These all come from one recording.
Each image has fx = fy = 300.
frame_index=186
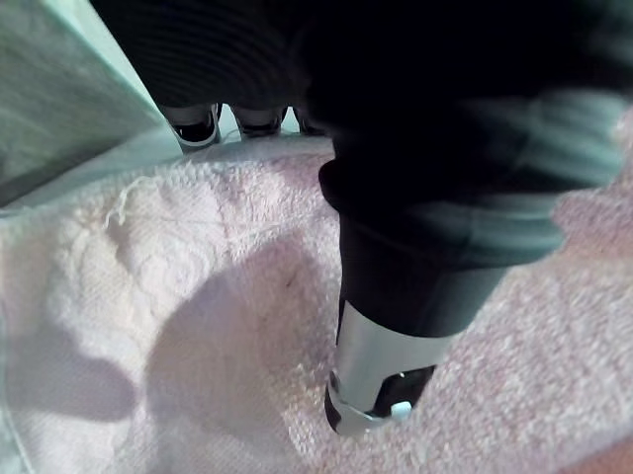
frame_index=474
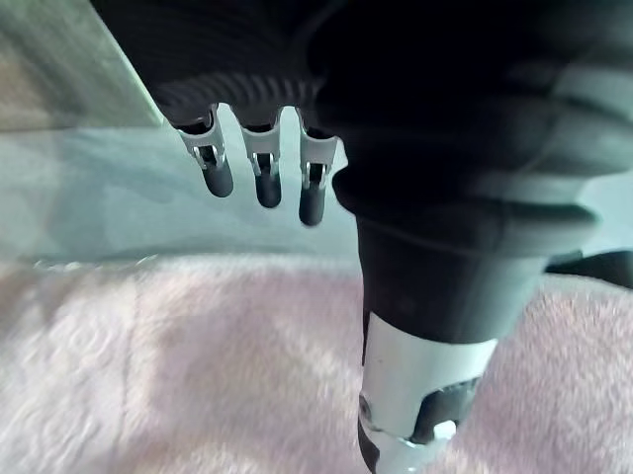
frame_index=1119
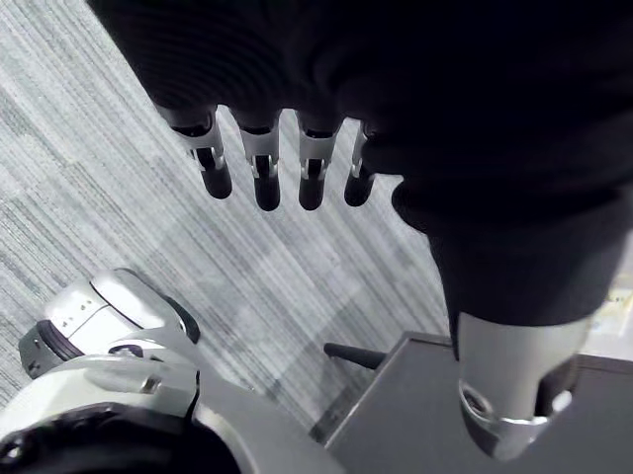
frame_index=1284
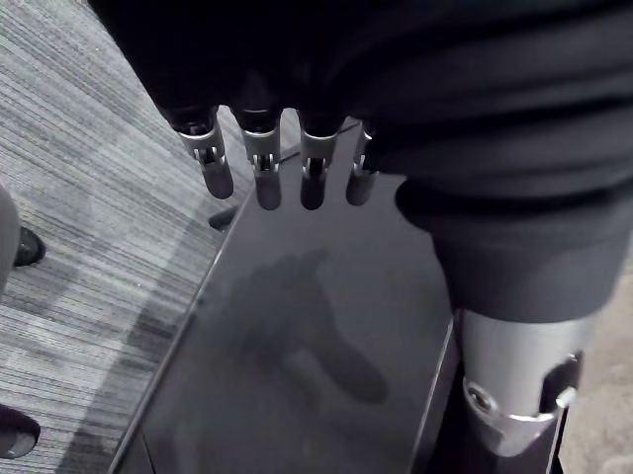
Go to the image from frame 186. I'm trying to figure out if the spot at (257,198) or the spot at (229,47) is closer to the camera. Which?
spot at (229,47)
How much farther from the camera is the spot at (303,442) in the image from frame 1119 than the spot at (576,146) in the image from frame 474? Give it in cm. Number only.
7.7
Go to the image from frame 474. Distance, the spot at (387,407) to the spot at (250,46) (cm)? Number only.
9.5
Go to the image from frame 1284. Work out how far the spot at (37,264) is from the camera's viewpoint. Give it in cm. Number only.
48.5
